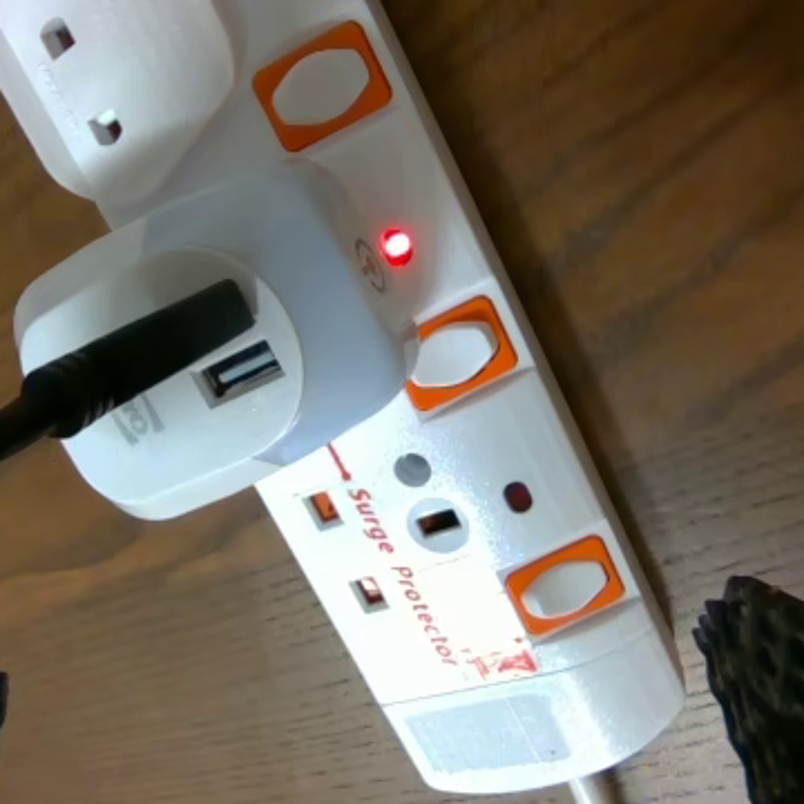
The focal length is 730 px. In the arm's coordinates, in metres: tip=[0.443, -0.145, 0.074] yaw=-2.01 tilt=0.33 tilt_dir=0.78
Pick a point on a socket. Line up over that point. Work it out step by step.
Socket: pixel (508, 581)
Spot straight below the gripper: (410, 482)
Gap right in the image ≈ 0.021 m
Gap up in the image ≈ -0.020 m
Image right, in the arm's axes = (cos(yaw), sin(yaw)) = (cos(-2.01), sin(-2.01)) = (-0.425, -0.905)
Image up, in the arm's axes = (-sin(yaw), cos(yaw)) = (0.905, -0.425)
Move = gap right · image right + gap up · image up = 0.021 · (-0.425, -0.905) + (-0.020) · (0.905, -0.425) = (-0.027, -0.011) m
Goal = tip + move = (0.443, -0.145) + (-0.027, -0.011) = (0.416, -0.156) m
Length of the move = √((-0.027)² + (-0.011)²) = 0.029 m
Lined up before the move (within 0.02 m)? 0.029 ≥ 0.02, so no
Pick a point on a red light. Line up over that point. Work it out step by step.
Red light: pixel (394, 242)
Spot straight below the gripper: (410, 482)
Gap right in the image ≈ -0.005 m
Gap up in the image ≈ 0.048 m
Image right, in the arm's axes = (cos(yaw), sin(yaw)) = (cos(-2.01), sin(-2.01)) = (-0.425, -0.905)
Image up, in the arm's axes = (-sin(yaw), cos(yaw)) = (0.905, -0.425)
Move = gap right · image right + gap up · image up = -0.005 · (-0.425, -0.905) + 0.048 · (0.905, -0.425) = (0.046, -0.016) m
Goal = tip + move = (0.443, -0.145) + (0.046, -0.016) = (0.489, -0.161) m
Length of the move = √(0.046² + (-0.016)²) = 0.049 m
Lined up before the move (within 0.02 m)? 0.049 ≥ 0.02, so no
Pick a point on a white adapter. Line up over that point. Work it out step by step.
White adapter: pixel (161, 465)
Spot straight below the gripper: (410, 482)
Gap right in the image ≈ -0.038 m
Gap up in the image ≈ 0.012 m
Image right, in the arm's axes = (cos(yaw), sin(yaw)) = (cos(-2.01), sin(-2.01)) = (-0.425, -0.905)
Image up, in the arm's axes = (-sin(yaw), cos(yaw)) = (0.905, -0.425)
Move = gap right · image right + gap up · image up = -0.038 · (-0.425, -0.905) + 0.012 · (0.905, -0.425) = (0.027, 0.029) m
Goal = tip + move = (0.443, -0.145) + (0.027, 0.029) = (0.470, -0.116) m
Length of the move = √(0.027² + 0.029²) = 0.040 m
Lined up before the move (within 0.02 m)? 0.040 ≥ 0.02, so no
